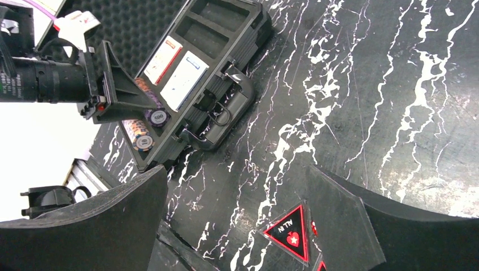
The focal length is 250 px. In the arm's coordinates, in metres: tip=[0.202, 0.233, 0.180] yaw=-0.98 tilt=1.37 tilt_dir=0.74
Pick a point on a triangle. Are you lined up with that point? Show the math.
Triangle: at (286, 234)
Where the gripper would land, going straight down: (320, 205)
Error right in the image ≈ -0.041 m
Error up in the image ≈ -0.028 m
Image right, in the arm's axes = (cos(yaw), sin(yaw)) = (cos(-0.98), sin(-0.98)) = (0.557, -0.830)
Image up, in the arm's axes = (-sin(yaw), cos(yaw)) = (0.830, 0.557)
Move = error right × image right + error up × image up = -0.041 × (0.557, -0.830) + (-0.028) × (0.830, 0.557) = (-0.046, 0.018) m
Target = tip + move = (0.202, 0.233) + (-0.046, 0.018) = (0.156, 0.251) m
Distance to move = √((-0.046)² + 0.018²) = 0.049 m
Lined up (within 0.02 m)? 0.049 ≥ 0.02, so no
